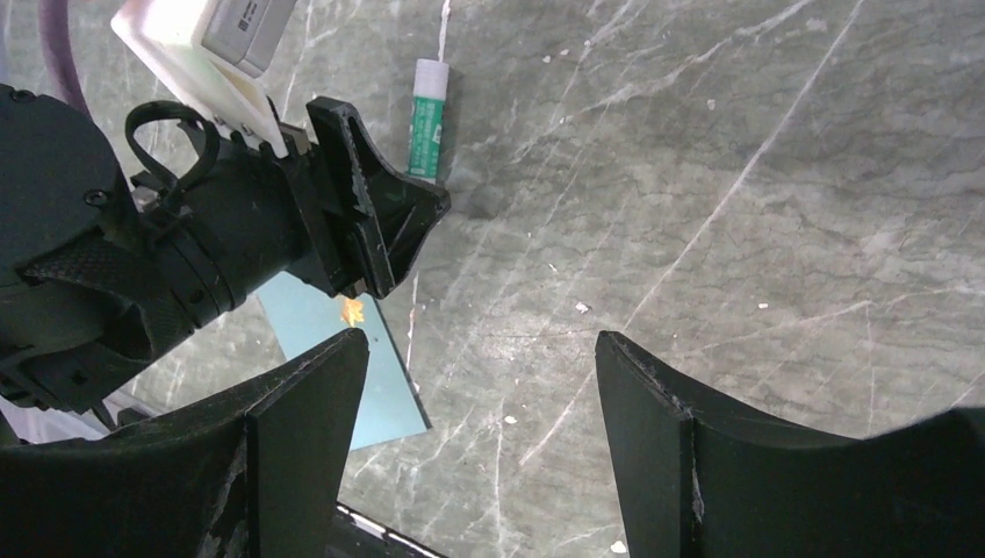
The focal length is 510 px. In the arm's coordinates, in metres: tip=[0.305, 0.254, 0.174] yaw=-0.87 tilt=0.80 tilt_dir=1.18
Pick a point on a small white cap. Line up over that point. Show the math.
Small white cap: at (432, 70)
Spot straight below the gripper: (614, 264)
Offset right in the image ≈ -0.108 m
Offset up in the image ≈ 0.113 m
Image right, in the arm's axes = (cos(yaw), sin(yaw)) = (cos(-0.87), sin(-0.87)) = (0.645, -0.764)
Image up, in the arm's axes = (-sin(yaw), cos(yaw)) = (0.764, 0.645)
Move = offset right * image right + offset up * image up = -0.108 * (0.645, -0.764) + 0.113 * (0.764, 0.645) = (0.017, 0.155) m
Target = tip + move = (0.305, 0.254) + (0.017, 0.155) = (0.322, 0.409) m
Length of the move = sqrt(0.017^2 + 0.155^2) = 0.156 m
Lined up already (within 0.02 m)? 0.156 >= 0.02, so no
